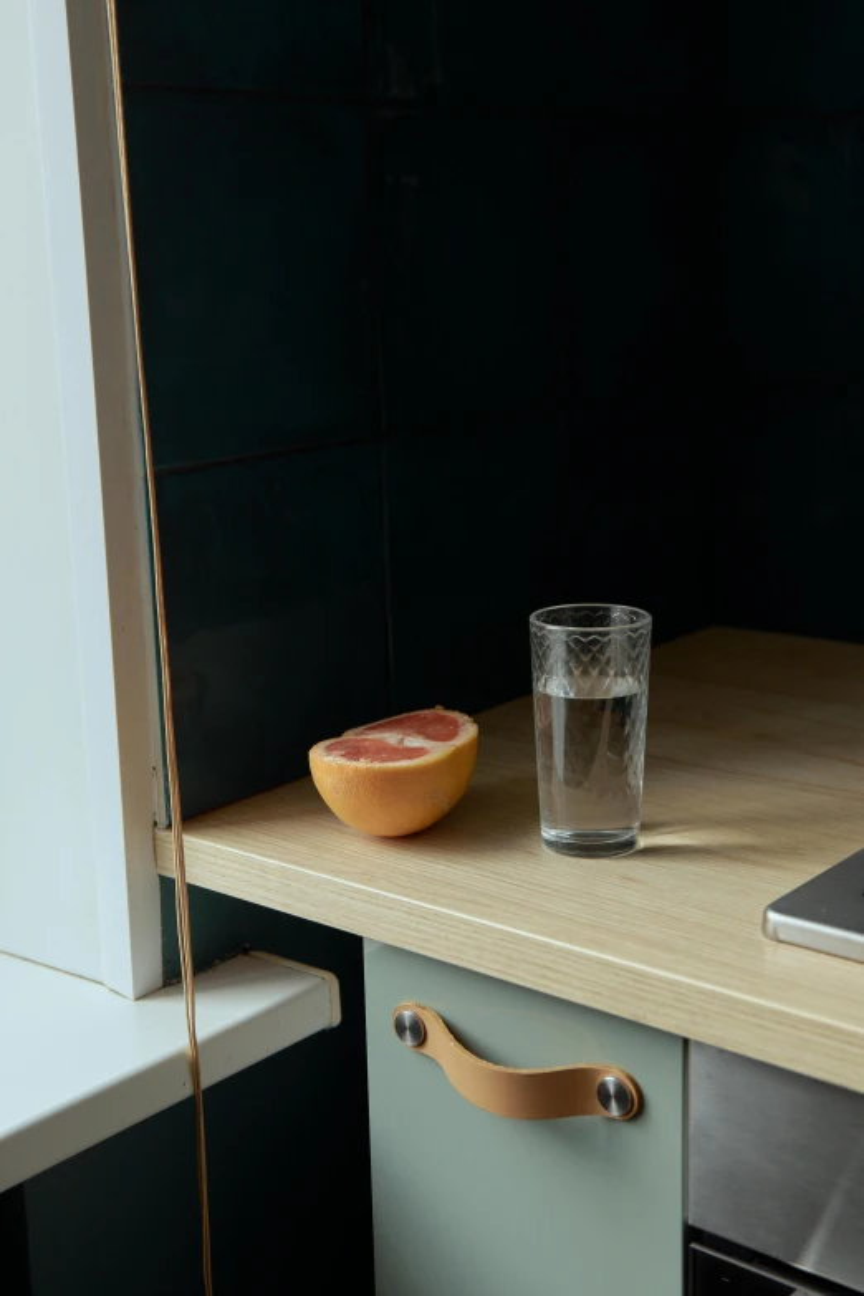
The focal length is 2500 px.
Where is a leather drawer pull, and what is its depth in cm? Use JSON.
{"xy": [518, 1083], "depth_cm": 139.4}
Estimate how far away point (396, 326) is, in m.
1.635
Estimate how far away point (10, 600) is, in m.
1.572
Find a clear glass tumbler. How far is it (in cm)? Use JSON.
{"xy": [591, 725], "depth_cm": 143.5}
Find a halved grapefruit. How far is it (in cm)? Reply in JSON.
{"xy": [396, 770], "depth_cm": 146.0}
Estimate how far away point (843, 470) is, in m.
1.915
